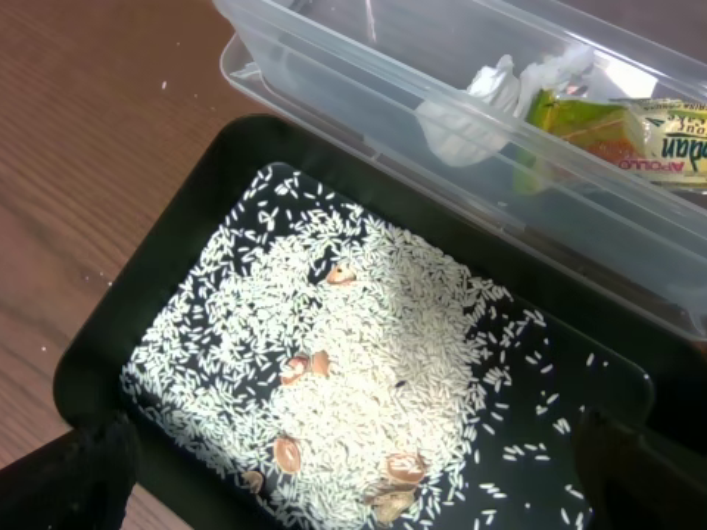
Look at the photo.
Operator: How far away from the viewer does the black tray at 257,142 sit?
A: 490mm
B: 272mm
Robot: B: 272mm
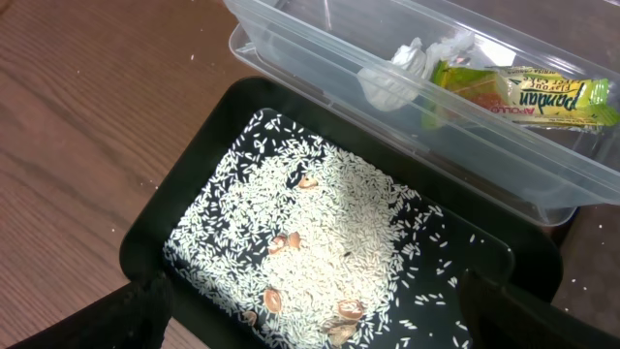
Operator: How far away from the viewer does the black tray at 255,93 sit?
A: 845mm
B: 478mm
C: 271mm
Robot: C: 271mm
